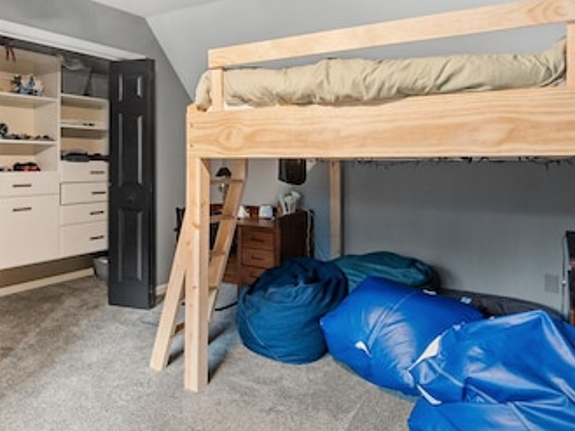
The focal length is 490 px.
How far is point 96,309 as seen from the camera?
142 inches

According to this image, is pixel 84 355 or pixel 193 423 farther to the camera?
pixel 84 355

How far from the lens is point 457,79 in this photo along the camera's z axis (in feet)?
5.29

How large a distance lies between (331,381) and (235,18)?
2.53 metres

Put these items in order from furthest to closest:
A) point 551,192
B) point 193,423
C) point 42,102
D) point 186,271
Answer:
1. point 42,102
2. point 551,192
3. point 186,271
4. point 193,423

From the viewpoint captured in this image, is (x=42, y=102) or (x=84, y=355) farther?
(x=42, y=102)

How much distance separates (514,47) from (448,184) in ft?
3.55

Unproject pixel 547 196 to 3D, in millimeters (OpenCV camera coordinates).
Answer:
(1727, -140, 3447)

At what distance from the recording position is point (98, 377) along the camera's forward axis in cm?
246

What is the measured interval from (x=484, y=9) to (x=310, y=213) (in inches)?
110

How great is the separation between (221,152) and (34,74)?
3.18 m

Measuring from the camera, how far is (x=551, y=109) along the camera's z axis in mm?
1527

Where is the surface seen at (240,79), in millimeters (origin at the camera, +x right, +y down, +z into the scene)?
(-204, -574, 2003)

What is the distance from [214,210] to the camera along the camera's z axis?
3841 mm

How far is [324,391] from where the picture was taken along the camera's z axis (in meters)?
2.43

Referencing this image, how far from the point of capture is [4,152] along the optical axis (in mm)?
4083

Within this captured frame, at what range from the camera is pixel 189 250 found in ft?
7.80

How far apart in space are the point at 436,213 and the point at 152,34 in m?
2.66

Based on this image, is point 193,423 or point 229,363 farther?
point 229,363

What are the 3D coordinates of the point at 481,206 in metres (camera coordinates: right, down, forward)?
(1.37, -0.07, 3.65)

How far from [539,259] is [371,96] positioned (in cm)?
236

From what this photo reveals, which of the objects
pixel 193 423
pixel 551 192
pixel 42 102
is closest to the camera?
pixel 193 423

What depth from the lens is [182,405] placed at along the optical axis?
2209mm
